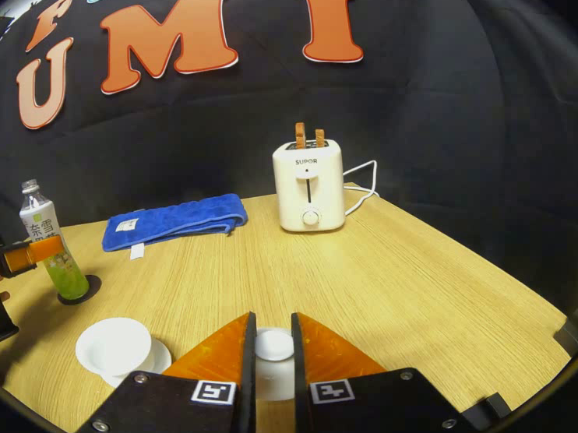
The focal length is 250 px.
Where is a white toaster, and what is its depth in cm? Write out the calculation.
Location: (308, 166)
Endpoints: (276, 189), (343, 182)
Span in pixels = √((343 - 276)² + (189 - 182)²) = 67 px
Physical span ≈ 12.1 cm
Depth = focal length · physical span / span in pixels = 250 · 12.1 / 67 = 45.1 cm
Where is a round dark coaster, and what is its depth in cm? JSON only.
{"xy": [93, 279], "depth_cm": 35.5}
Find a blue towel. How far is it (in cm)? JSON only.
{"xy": [214, 214], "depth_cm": 54.4}
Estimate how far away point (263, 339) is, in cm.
12.5
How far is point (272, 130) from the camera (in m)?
0.603
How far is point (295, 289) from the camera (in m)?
0.302
